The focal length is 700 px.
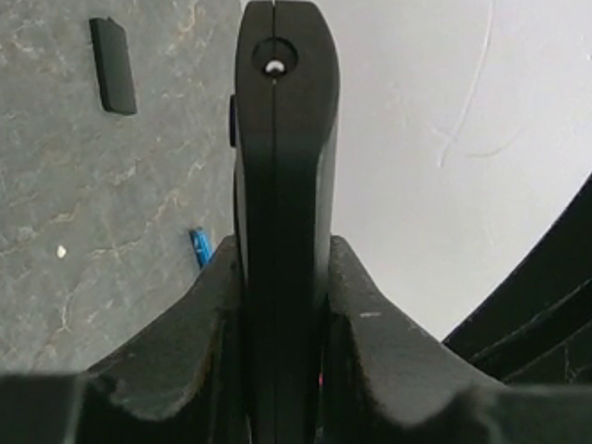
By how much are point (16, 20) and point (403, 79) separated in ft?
1.724

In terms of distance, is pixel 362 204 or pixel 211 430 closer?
pixel 211 430

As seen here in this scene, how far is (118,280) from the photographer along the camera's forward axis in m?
0.400

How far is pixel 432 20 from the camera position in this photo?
0.771 m

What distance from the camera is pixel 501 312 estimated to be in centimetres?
17.2

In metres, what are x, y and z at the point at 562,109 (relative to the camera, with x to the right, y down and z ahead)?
(0.297, -0.125, 0.767)

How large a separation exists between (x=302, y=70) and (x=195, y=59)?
0.518m

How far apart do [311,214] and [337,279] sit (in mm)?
38

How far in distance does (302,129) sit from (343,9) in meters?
0.738

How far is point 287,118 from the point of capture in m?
0.084

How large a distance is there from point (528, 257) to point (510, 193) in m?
0.652

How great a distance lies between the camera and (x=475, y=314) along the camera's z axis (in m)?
0.176

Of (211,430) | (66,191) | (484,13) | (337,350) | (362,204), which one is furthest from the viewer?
(362,204)

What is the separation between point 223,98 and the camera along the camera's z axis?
0.649 m

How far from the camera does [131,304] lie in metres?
0.410

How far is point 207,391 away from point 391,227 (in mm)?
755

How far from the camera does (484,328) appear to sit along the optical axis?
0.174 m

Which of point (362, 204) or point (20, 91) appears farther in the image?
point (362, 204)

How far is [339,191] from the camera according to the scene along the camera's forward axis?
2.696 ft

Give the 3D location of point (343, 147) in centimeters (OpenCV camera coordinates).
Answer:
(5.5, -8.8, 81.1)

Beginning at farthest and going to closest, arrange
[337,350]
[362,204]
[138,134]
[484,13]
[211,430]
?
1. [362,204]
2. [484,13]
3. [138,134]
4. [337,350]
5. [211,430]

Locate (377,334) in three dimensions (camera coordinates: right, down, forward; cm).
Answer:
(1.1, 1.5, 9.8)
